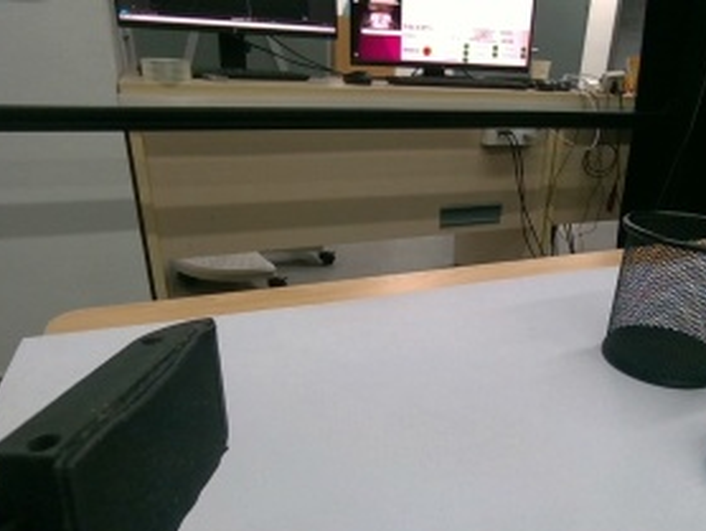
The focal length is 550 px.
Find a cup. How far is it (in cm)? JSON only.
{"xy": [692, 252], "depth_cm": 32.5}
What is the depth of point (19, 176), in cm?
117.4
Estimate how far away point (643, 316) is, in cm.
35.9
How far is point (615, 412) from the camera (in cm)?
33.4
